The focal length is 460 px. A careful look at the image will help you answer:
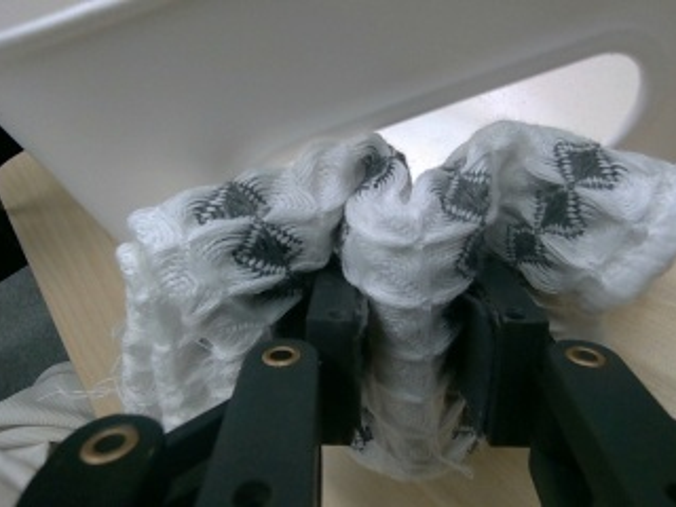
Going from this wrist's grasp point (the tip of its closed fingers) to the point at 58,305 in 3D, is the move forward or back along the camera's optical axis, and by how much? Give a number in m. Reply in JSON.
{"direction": "forward", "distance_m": 0.153}

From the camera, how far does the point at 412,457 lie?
9.2 centimetres

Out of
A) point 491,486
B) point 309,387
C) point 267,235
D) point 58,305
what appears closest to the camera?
point 309,387

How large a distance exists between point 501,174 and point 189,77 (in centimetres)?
7.2

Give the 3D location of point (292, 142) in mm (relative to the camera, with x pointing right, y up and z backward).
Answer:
(-10, 25, -103)

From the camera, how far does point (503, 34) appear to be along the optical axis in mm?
103

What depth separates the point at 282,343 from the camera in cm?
7.2

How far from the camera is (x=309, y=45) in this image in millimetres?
101

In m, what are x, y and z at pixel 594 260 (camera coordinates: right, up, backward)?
(0.048, -0.001, -0.082)

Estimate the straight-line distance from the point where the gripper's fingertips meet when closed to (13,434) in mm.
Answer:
250

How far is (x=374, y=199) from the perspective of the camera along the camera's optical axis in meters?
0.082

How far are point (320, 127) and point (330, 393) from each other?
52mm

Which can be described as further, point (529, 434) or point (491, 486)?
point (491, 486)

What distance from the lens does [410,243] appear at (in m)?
0.075

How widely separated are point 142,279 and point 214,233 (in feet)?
0.054

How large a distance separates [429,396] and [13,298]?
4.855ft

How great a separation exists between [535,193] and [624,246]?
0.018 metres

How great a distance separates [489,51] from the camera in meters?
0.096

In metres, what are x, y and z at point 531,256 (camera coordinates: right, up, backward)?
(0.038, -0.001, -0.088)

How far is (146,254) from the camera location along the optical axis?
8.5cm

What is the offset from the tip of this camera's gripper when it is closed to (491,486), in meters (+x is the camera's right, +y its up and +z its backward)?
(0.033, -0.067, -0.030)

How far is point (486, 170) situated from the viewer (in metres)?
0.079

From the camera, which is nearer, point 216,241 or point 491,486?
point 216,241

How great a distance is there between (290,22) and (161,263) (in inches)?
2.23

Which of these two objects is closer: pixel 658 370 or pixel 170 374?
pixel 170 374

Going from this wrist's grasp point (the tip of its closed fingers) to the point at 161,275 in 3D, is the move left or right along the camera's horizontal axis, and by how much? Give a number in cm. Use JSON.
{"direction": "left", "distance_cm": 4.7}

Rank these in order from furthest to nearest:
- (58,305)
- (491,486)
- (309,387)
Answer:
(58,305) → (491,486) → (309,387)
